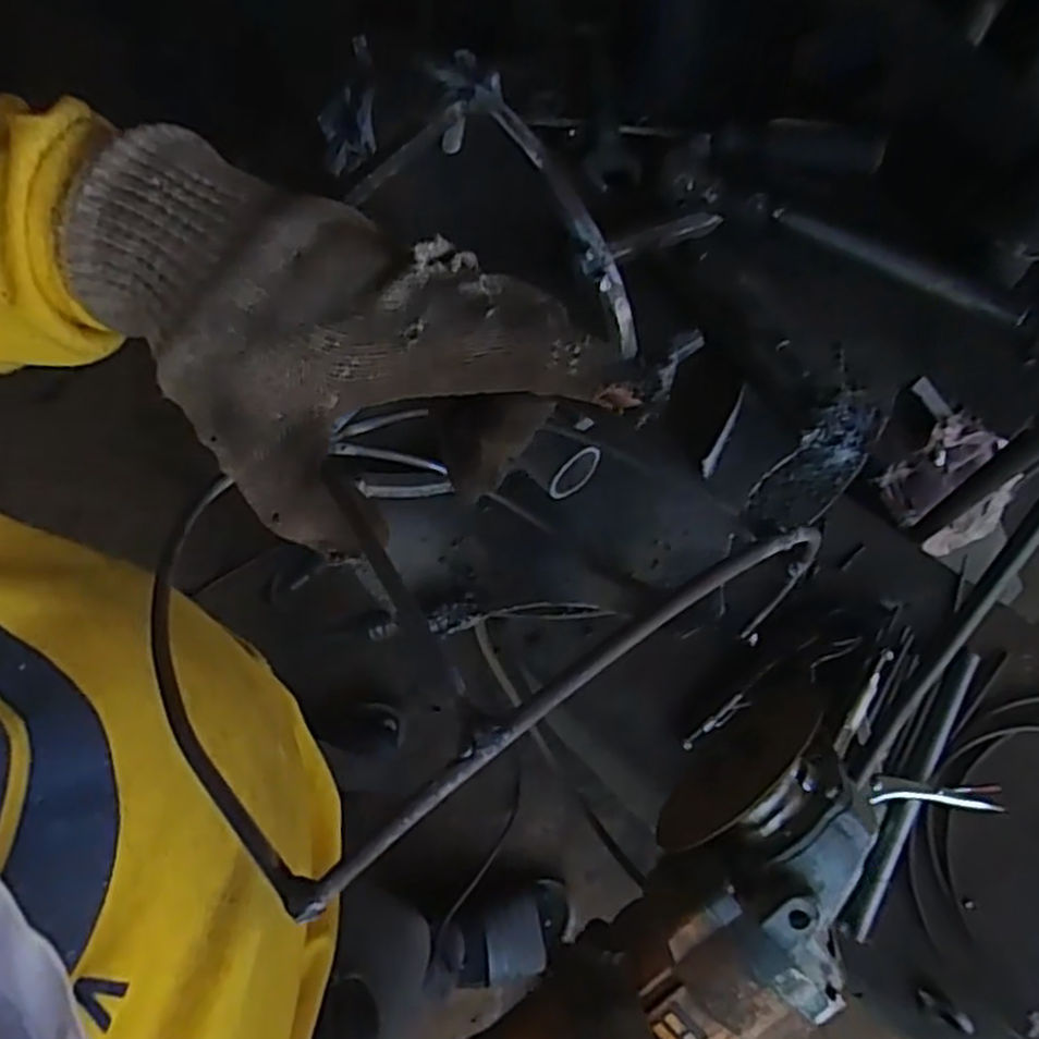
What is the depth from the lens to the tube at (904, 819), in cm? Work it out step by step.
Edge pixels: (969, 650), (851, 936)
Physical size parallel to the image plane: about 24.0 cm
Size in the image = sqrt((969 - 851)^2 + (936 - 650)^2) = 309 px
Focal length: about 820 px
Depth = focal length * physical size / size in the image = 820 * 24.0 / 309 = 63.7 cm
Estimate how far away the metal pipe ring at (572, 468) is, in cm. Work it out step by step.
Edge pixels: (599, 449), (550, 498)
Physical size parallel to the image plane: about 3.4 cm
Size in the image = sqrt((599 - 550)^2 + (498 - 449)^2) = 69 px
Depth = focal length * physical size / size in the image = 820 * 3.4 / 69 = 40.4 cm
